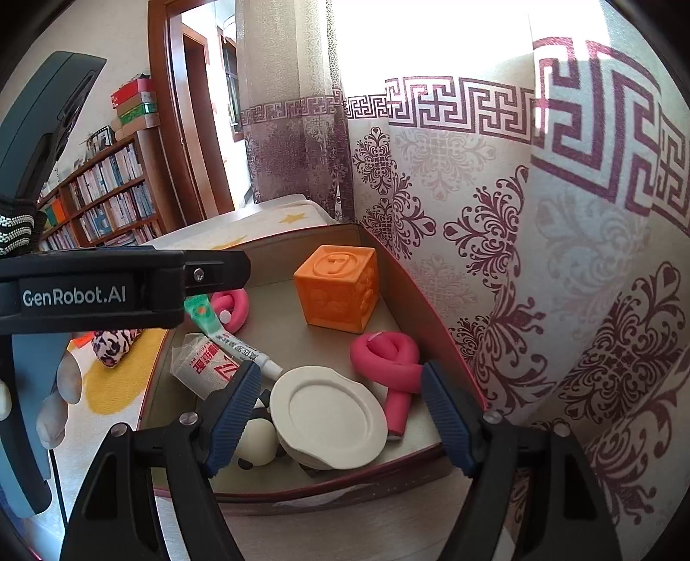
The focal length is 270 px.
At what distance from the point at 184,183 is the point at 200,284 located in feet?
5.408

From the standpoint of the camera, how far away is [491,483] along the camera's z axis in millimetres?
44

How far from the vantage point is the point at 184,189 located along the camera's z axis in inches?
52.37

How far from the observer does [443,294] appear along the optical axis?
0.928 ft

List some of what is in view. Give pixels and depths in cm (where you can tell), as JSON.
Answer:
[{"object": "panda toy", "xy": [254, 445], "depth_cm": 12.5}, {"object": "white plate", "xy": [330, 416]}]

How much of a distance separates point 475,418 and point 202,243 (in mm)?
514

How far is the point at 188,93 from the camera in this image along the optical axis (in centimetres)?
110.1

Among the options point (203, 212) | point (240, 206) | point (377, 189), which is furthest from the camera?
point (240, 206)

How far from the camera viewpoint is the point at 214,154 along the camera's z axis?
82.38 inches

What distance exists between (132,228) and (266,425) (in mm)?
1736

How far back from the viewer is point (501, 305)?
4.19 inches

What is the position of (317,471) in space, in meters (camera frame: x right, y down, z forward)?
(-0.013, 0.100, 0.126)

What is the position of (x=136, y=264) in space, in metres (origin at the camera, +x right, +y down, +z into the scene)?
(-0.054, -0.008, 0.054)

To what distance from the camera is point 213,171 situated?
7.047ft

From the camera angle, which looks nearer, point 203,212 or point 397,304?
point 397,304

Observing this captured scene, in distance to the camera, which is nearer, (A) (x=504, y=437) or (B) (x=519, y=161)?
(A) (x=504, y=437)

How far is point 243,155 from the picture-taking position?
9.794ft

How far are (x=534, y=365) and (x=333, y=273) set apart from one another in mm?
156
